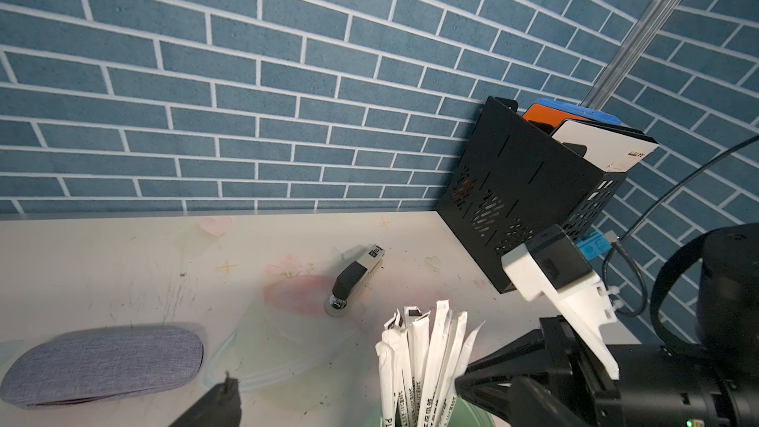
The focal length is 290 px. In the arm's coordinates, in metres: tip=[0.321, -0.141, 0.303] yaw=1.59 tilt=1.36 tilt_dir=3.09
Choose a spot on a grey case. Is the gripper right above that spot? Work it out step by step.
Grey case: pixel (105, 366)
Going straight down, the gripper lands: below the picture
Gap right in the picture ≈ -0.208 m
Gap up in the picture ≈ 0.101 m
Picture right, in the arm's axes = (cos(yaw), sin(yaw)) = (cos(1.59), sin(1.59)) = (-0.019, 1.000)
Picture up, in the arm's axes = (-sin(yaw), cos(yaw)) = (-1.000, -0.019)
Move = gap right × picture right + gap up × picture up = -0.208 × (-0.019, 1.000) + 0.101 × (-1.000, -0.019) = (-0.097, -0.210) m
New position = tip + move = (0.321, -0.141) + (-0.097, -0.210) = (0.224, -0.351) m
Length of the move = √((-0.097)² + (-0.210)²) = 0.231 m
Lined up (within 0.02 m)? 0.231 ≥ 0.02, so no
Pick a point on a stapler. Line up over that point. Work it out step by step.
Stapler: pixel (355, 274)
Going straight down, the gripper lands: below the picture
Gap right in the picture ≈ 0.043 m
Gap up in the picture ≈ 0.248 m
Picture right, in the arm's axes = (cos(yaw), sin(yaw)) = (cos(1.59), sin(1.59)) = (-0.019, 1.000)
Picture up, in the arm's axes = (-sin(yaw), cos(yaw)) = (-1.000, -0.019)
Move = gap right × picture right + gap up × picture up = 0.043 × (-0.019, 1.000) + 0.248 × (-1.000, -0.019) = (-0.249, 0.038) m
New position = tip + move = (0.321, -0.141) + (-0.249, 0.038) = (0.072, -0.103) m
Length of the move = √((-0.249)² + 0.038²) = 0.252 m
Lined up to begin with (within 0.02 m)? 0.252 ≥ 0.02, so no
